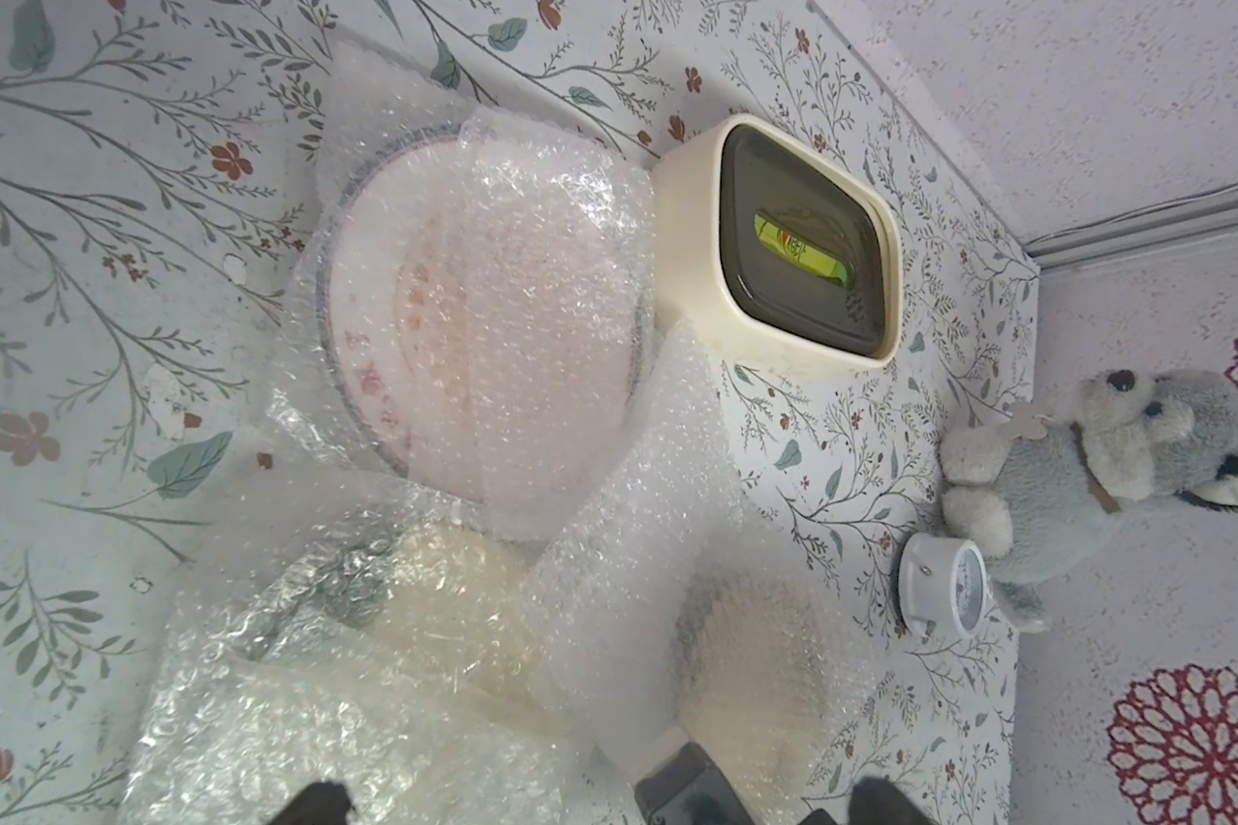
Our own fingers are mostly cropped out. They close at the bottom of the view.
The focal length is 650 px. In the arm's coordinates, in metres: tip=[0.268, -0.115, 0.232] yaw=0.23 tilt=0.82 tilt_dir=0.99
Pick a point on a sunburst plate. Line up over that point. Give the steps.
Sunburst plate: pixel (473, 321)
Spot straight below the gripper: (299, 611)
Error right in the picture ≈ 0.074 m
Error up in the picture ≈ 0.119 m
Picture right, in the arm's axes = (cos(yaw), sin(yaw)) = (cos(0.23), sin(0.23)) = (0.974, 0.228)
Picture up, in the arm's axes = (-sin(yaw), cos(yaw)) = (-0.228, 0.974)
Move = error right × picture right + error up × picture up = 0.074 × (0.974, 0.228) + 0.119 × (-0.228, 0.974) = (0.045, 0.133) m
New position = tip + move = (0.268, -0.115) + (0.045, 0.133) = (0.313, 0.018) m
Distance to move = √(0.045² + 0.133²) = 0.140 m
Lined up already (within 0.02 m)? 0.140 ≥ 0.02, so no
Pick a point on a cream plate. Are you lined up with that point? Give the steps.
Cream plate: pixel (744, 665)
Spot straight below the gripper: (299, 611)
Error right in the picture ≈ 0.275 m
Error up in the picture ≈ -0.066 m
Picture right, in the arm's axes = (cos(yaw), sin(yaw)) = (cos(0.23), sin(0.23)) = (0.974, 0.228)
Picture up, in the arm's axes = (-sin(yaw), cos(yaw)) = (-0.228, 0.974)
Move = error right × picture right + error up × picture up = 0.275 × (0.974, 0.228) + (-0.066) × (-0.228, 0.974) = (0.283, -0.002) m
New position = tip + move = (0.268, -0.115) + (0.283, -0.002) = (0.551, -0.117) m
Distance to move = √(0.283² + (-0.002)²) = 0.283 m
Lined up (within 0.02 m)? 0.283 ≥ 0.02, so no
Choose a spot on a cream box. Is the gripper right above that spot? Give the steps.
Cream box: pixel (797, 253)
Spot straight below the gripper: (299, 611)
Error right in the picture ≈ 0.282 m
Error up in the picture ≈ 0.184 m
Picture right, in the arm's axes = (cos(yaw), sin(yaw)) = (cos(0.23), sin(0.23)) = (0.974, 0.228)
Picture up, in the arm's axes = (-sin(yaw), cos(yaw)) = (-0.228, 0.974)
Move = error right × picture right + error up × picture up = 0.282 × (0.974, 0.228) + 0.184 × (-0.228, 0.974) = (0.233, 0.244) m
New position = tip + move = (0.268, -0.115) + (0.233, 0.244) = (0.501, 0.129) m
Distance to move = √(0.233² + 0.244²) = 0.337 m
Lined up (within 0.02 m)? 0.337 ≥ 0.02, so no
